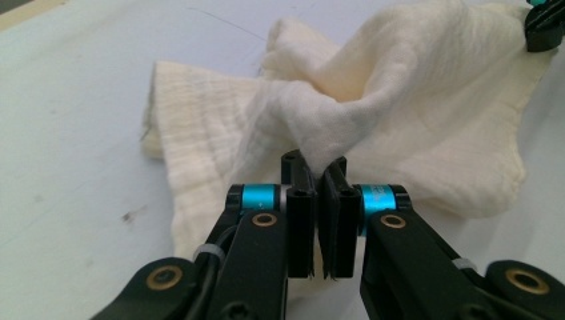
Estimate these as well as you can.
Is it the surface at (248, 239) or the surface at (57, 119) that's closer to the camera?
Looks like the surface at (248, 239).

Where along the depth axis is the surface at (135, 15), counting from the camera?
I'd say 26.2 centimetres.

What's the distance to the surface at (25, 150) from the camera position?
Roughly 18.0 centimetres from the viewpoint.

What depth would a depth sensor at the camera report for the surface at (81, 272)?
I'd estimate 13.8 centimetres.

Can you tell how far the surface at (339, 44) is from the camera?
About 23.2 centimetres.

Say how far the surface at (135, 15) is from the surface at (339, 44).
It's about 18.7 centimetres.

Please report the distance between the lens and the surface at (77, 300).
It's 13.2 centimetres away.

